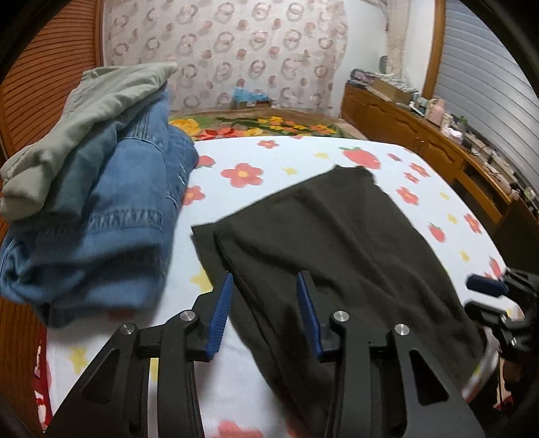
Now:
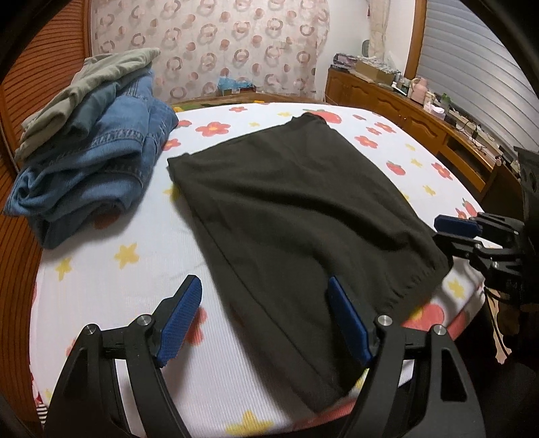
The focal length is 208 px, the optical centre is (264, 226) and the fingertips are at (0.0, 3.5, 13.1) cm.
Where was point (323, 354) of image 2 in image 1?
out of view
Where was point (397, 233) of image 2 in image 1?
[442, 323]
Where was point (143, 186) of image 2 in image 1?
[165, 273]
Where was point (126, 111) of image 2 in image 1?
[133, 170]
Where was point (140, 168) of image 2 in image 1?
[161, 254]
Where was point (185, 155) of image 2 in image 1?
[213, 224]
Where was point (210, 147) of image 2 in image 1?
[244, 209]
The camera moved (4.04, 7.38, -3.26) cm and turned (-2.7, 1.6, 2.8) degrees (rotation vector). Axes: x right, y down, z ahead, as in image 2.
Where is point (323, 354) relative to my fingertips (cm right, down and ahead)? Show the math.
In image 1: out of view, so can't triangulate
Depth ~ 10.0 cm
Right of the camera ~ 3.4 cm
Down from the camera ~ 7.4 cm
From the fingertips = (right, down, depth) - fingertips = (3.4, 7.4, 10.0) - (0.0, 3.5, 13.1) = (3.4, 3.9, -3.1) cm
Would the fingertips close on that exact spot? no
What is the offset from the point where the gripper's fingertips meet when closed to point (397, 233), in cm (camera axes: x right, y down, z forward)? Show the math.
In image 1: (442, 323)
Lens distortion: too large to triangulate
Depth ~ 15.2 cm
Right of the camera ~ 11.4 cm
Down from the camera ~ 0.6 cm
From the fingertips = (right, down, depth) - fingertips = (11.4, 0.6, 15.2) - (0.0, 3.5, 13.1) = (11.4, -2.9, 2.1) cm
Would the fingertips close on that exact spot? no
